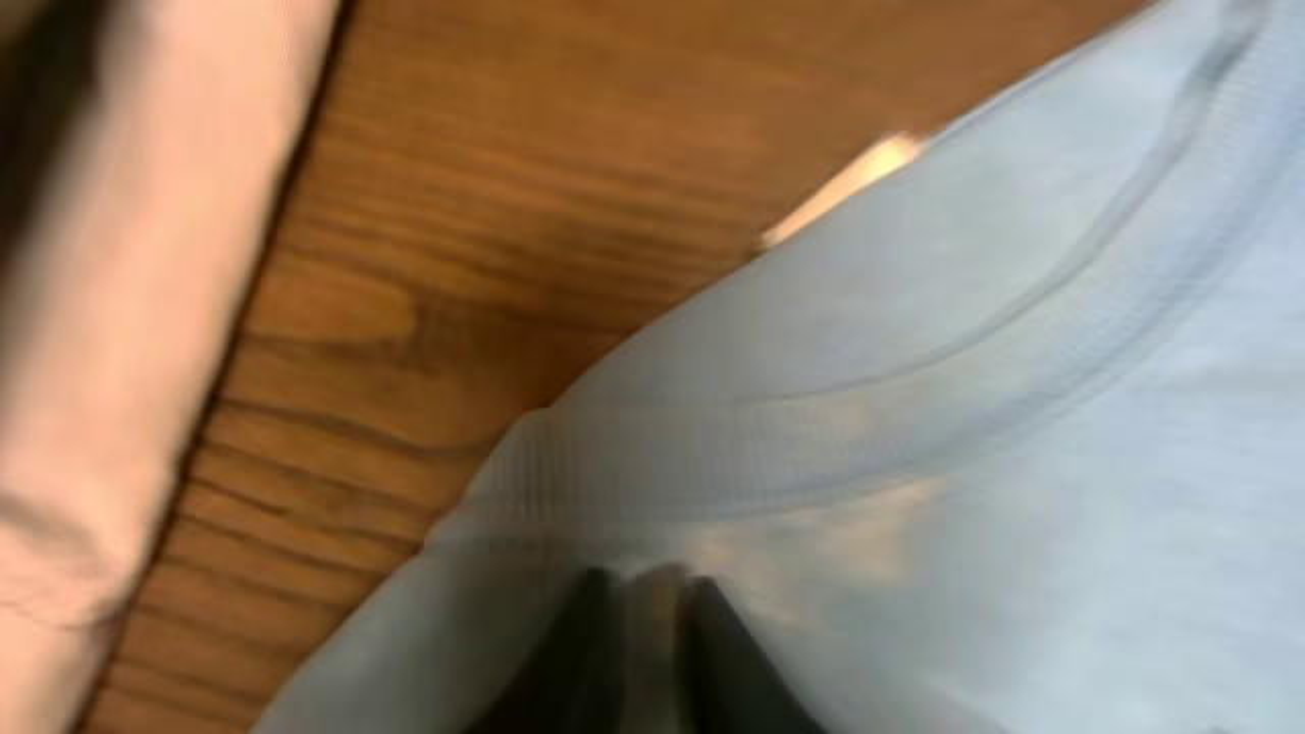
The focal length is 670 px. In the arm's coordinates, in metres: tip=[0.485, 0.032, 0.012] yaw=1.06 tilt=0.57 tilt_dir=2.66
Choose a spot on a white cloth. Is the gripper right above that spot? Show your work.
White cloth: at (137, 251)
Where the gripper would land: (650, 588)
Gap right in the picture ≈ -0.081 m
Gap up in the picture ≈ 0.052 m
Picture right, in the arm's axes = (cos(yaw), sin(yaw)) = (cos(1.06), sin(1.06)) = (0.489, 0.872)
Picture up, in the arm's axes = (-sin(yaw), cos(yaw)) = (-0.872, 0.489)
Move = gap right · picture right + gap up · picture up = -0.081 · (0.489, 0.872) + 0.052 · (-0.872, 0.489) = (-0.085, -0.045) m
Target = tip + move = (0.485, 0.032) + (-0.085, -0.045) = (0.400, -0.013) m
Distance to move = √((-0.085)² + (-0.045)²) = 0.096 m
Lined up (within 0.02 m)? 0.096 ≥ 0.02, so no
